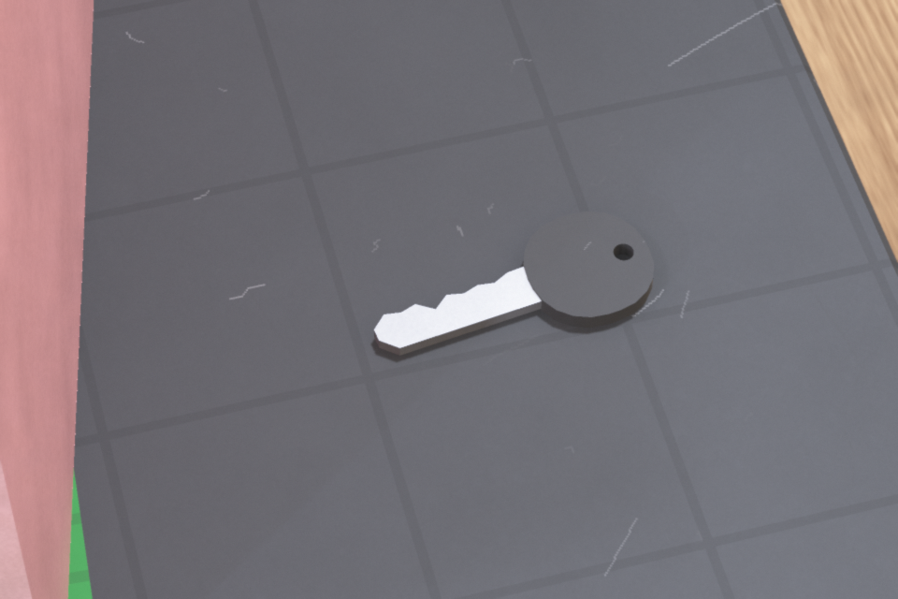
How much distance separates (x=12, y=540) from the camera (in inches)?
17.23

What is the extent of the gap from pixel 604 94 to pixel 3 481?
0.630 ft

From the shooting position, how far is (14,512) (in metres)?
0.43

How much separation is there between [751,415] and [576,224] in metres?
0.05

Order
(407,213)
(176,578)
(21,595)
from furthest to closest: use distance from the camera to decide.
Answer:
(407,213), (176,578), (21,595)

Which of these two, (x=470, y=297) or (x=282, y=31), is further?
(x=282, y=31)

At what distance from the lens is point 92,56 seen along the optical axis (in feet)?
1.90

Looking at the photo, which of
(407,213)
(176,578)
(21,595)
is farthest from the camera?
(407,213)

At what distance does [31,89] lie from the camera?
18.55 inches

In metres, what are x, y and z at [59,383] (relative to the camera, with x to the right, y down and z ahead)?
(-0.069, 0.015, 0.502)

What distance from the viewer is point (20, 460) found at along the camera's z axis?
44.2cm

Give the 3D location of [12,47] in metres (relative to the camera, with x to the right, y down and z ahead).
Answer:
(-0.069, -0.040, 0.447)

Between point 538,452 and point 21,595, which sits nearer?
point 21,595

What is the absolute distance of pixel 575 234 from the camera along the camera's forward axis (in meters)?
0.55

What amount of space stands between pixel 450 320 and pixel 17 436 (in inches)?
4.73

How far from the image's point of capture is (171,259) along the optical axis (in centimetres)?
54.9

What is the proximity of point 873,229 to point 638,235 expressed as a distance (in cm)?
4.7

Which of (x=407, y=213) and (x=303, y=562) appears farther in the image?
(x=407, y=213)

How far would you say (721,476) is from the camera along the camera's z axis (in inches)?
20.55

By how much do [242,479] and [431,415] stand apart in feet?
0.12

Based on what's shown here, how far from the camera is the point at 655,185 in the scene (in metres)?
0.56

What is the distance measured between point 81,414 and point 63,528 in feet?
0.11

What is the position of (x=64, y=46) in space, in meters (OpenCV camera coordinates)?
(-0.071, -0.047, 0.525)
